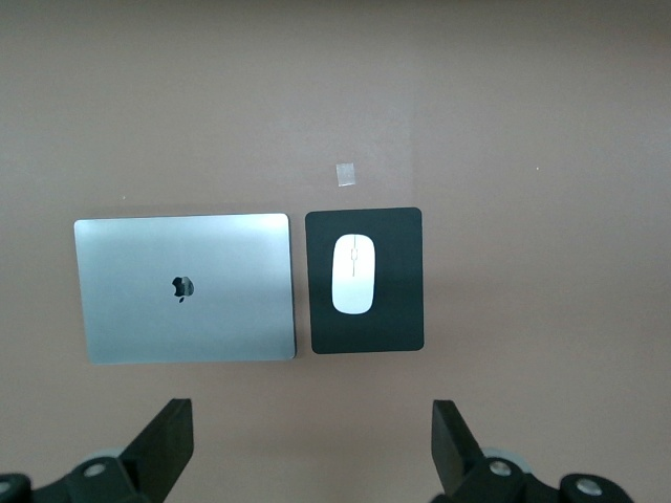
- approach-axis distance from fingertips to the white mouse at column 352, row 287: 16.4 in
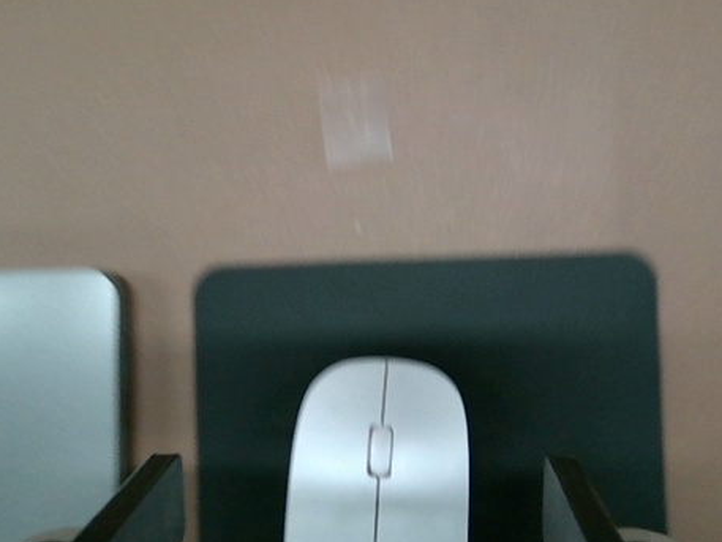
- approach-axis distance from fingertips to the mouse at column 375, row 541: 0.4 in
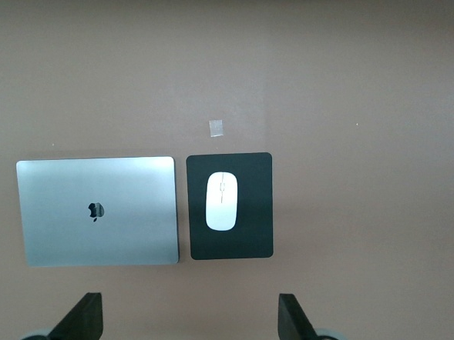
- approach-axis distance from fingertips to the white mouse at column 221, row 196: 16.4 in
